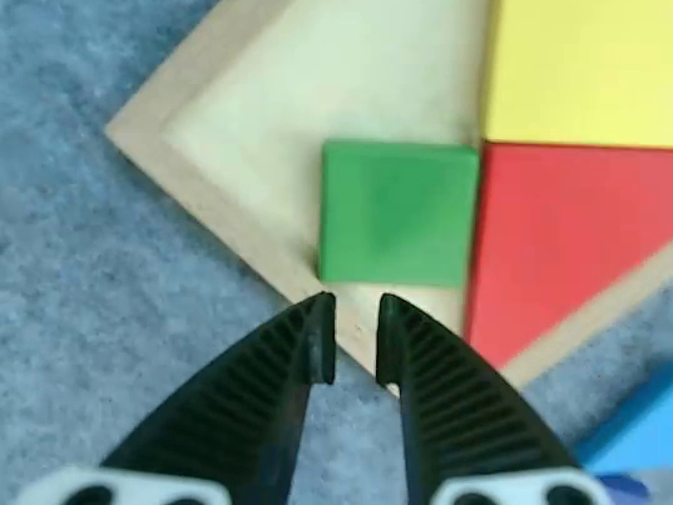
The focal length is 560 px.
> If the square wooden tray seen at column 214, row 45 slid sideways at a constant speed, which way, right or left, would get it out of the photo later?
Right.
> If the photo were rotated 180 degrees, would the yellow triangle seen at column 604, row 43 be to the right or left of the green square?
Left.
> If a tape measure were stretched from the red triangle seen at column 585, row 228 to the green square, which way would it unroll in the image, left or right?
Left.
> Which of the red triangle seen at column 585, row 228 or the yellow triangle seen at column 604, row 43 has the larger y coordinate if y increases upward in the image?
The yellow triangle.
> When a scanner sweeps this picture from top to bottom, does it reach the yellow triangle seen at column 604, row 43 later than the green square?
No.
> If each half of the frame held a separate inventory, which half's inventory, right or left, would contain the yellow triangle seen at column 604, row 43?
Right.
